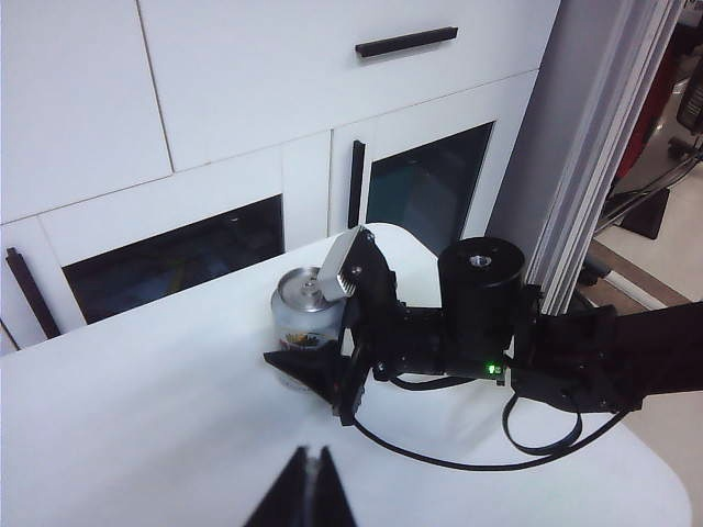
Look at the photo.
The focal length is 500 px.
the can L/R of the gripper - Left
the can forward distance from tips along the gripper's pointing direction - 0.270 meters
